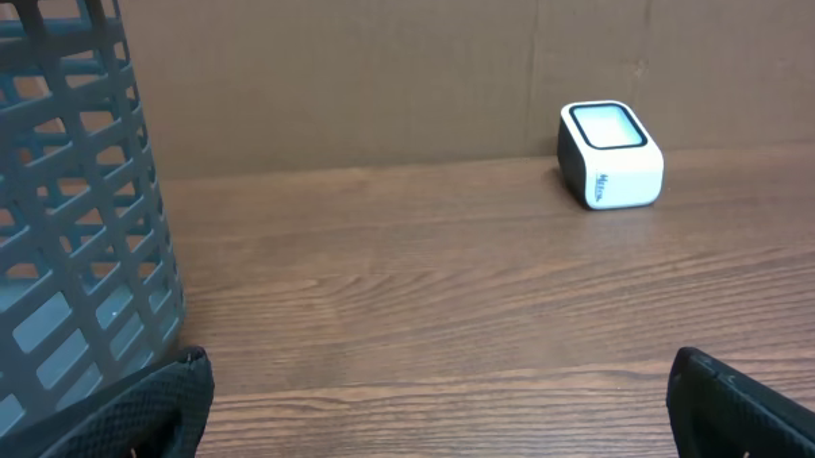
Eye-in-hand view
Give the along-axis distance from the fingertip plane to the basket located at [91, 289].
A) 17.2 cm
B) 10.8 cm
B
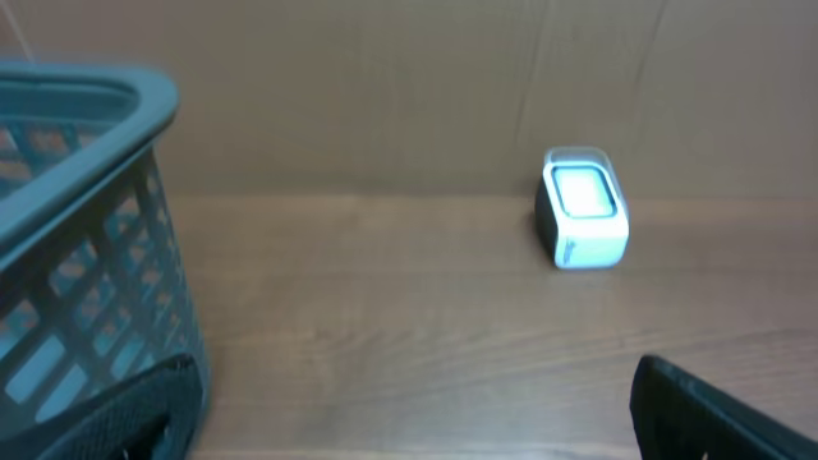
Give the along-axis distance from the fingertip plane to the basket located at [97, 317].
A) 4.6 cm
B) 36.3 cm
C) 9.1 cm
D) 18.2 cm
C
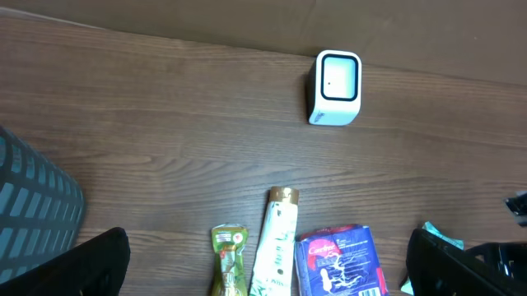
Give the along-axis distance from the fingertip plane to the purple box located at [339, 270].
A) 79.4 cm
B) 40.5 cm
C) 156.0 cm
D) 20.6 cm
D
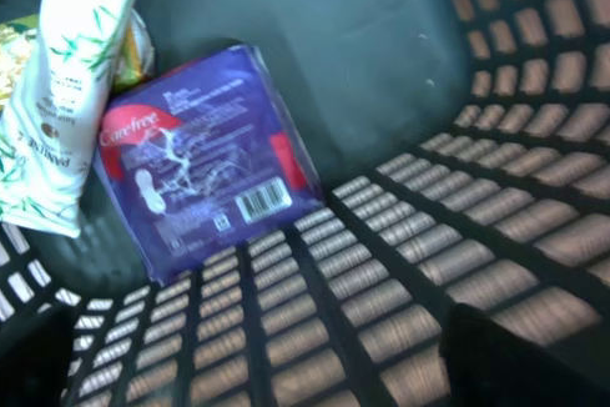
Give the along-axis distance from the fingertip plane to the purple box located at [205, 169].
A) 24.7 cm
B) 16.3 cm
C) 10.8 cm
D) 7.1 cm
B
